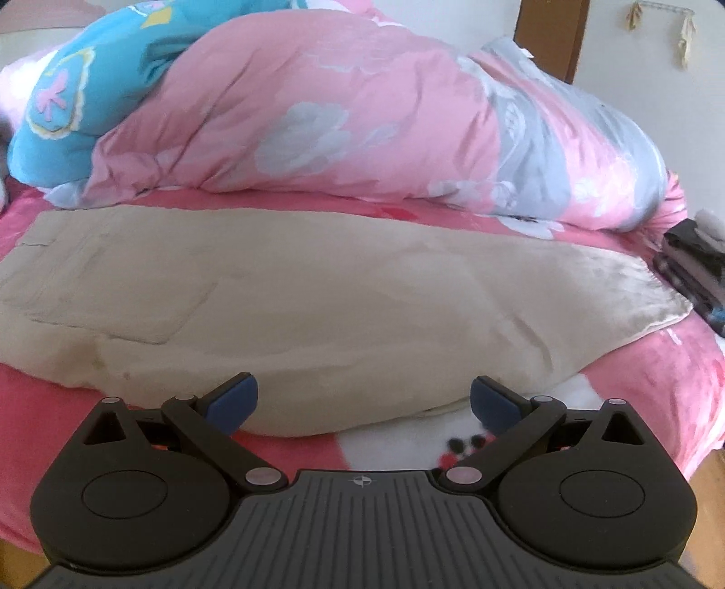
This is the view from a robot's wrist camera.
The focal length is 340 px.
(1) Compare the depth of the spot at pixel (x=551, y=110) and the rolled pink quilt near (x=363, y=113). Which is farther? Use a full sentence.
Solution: Of the spot at pixel (x=551, y=110) and the rolled pink quilt near (x=363, y=113), the one farther from the camera is the spot at pixel (x=551, y=110).
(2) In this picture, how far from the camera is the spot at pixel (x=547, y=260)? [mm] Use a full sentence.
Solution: Along the camera's viewing axis, the spot at pixel (x=547, y=260) is 380 mm out.
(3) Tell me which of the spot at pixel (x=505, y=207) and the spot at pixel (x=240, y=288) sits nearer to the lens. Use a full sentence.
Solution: Of the spot at pixel (x=505, y=207) and the spot at pixel (x=240, y=288), the shallower in depth is the spot at pixel (x=240, y=288).
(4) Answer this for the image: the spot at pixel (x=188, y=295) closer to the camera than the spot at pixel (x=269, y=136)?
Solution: Yep
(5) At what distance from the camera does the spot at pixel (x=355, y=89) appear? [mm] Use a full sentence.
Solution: The distance from the camera to the spot at pixel (x=355, y=89) is 324 mm.
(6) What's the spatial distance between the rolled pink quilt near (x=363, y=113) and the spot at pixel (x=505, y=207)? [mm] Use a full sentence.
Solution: As the crow flies, the rolled pink quilt near (x=363, y=113) to the spot at pixel (x=505, y=207) is 268 mm.
